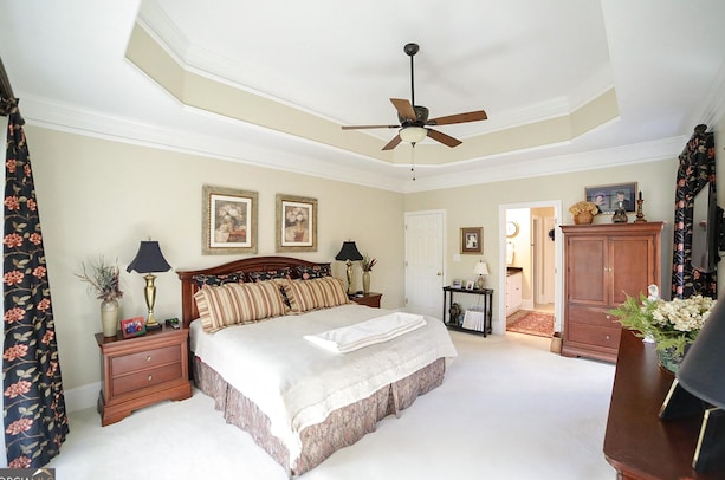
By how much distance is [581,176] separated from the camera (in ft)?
15.1

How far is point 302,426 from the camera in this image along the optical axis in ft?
6.78

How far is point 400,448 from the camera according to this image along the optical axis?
7.93 ft

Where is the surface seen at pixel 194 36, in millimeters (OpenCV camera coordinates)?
(-1444, -1750, 2817)

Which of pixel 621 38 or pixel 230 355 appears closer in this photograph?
pixel 621 38

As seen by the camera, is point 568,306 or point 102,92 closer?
point 102,92

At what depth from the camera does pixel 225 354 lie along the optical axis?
2.73m

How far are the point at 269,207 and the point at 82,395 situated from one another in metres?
2.67

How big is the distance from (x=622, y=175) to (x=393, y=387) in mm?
4029

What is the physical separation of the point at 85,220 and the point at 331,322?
251 cm

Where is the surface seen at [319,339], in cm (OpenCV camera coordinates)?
(-35, 83, 271)

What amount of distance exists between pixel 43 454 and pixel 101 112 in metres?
2.78

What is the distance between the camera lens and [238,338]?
112 inches

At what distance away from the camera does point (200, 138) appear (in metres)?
3.70

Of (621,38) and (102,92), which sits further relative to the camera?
(102,92)

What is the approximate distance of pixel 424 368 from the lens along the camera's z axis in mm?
3223

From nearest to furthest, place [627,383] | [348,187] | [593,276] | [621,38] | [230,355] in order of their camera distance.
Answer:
1. [627,383]
2. [621,38]
3. [230,355]
4. [593,276]
5. [348,187]

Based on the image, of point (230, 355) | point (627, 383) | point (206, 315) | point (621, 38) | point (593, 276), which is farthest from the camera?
point (593, 276)

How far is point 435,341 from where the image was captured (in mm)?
3294

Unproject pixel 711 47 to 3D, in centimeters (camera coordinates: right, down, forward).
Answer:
(221, -121, 211)

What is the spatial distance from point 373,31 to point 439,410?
330 cm

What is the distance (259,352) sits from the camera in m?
2.51

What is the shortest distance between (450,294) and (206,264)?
3.99m
